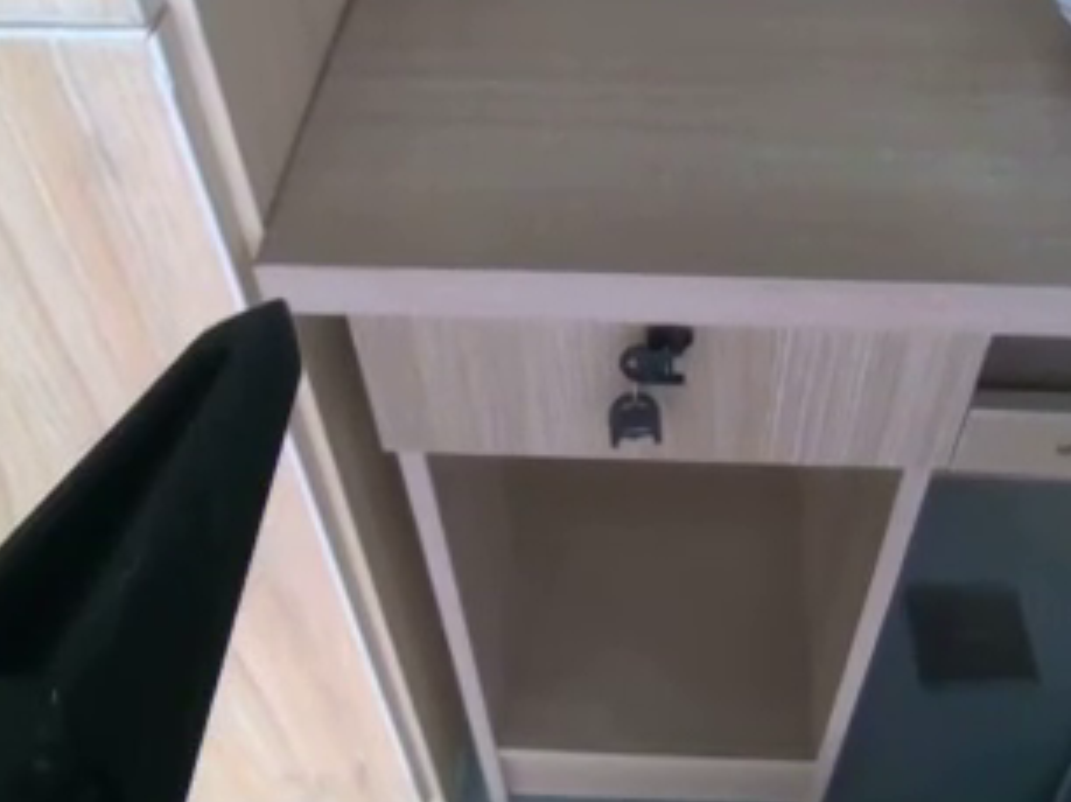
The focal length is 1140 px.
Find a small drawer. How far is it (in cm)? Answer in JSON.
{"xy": [495, 390], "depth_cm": 55.3}
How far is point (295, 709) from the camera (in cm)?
80.8
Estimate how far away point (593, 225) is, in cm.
49.8
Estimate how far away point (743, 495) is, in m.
1.090
